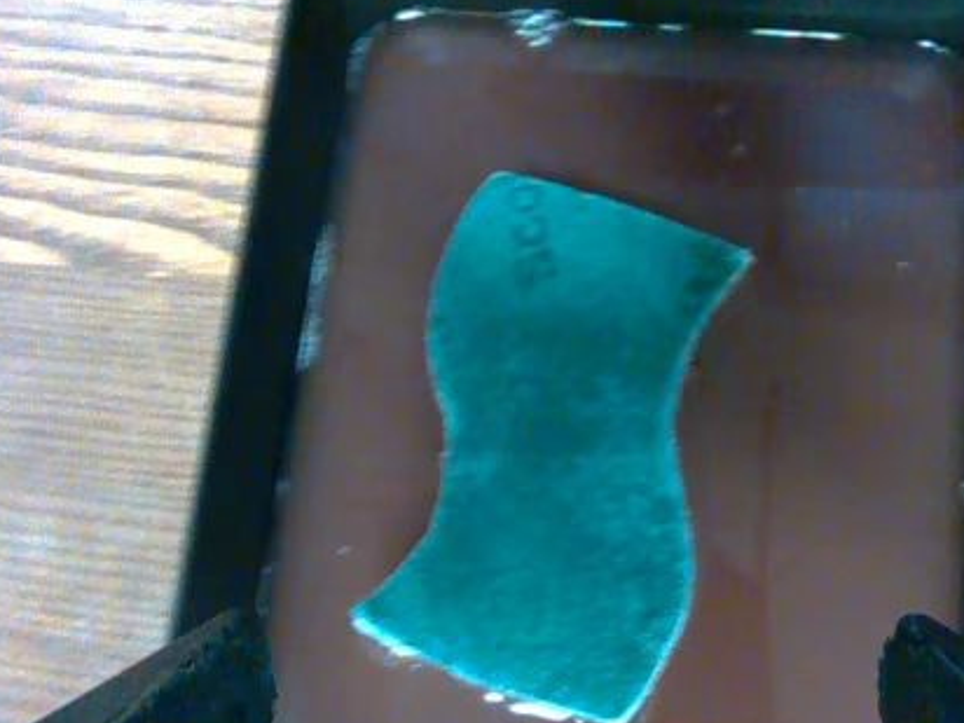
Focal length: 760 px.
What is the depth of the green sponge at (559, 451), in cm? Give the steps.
Actual span: about 11.6 cm
Opposite edges: (499, 699), (620, 204)
Apparent span = sqrt((620 - 499)^2 + (699 - 204)^2) = 510 px
Distance from the camera = focal length * actual span / apparent span = 760 * 11.6 / 510 = 17.3 cm
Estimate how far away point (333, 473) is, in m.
0.198
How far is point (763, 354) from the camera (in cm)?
19.7
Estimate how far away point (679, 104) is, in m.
0.210
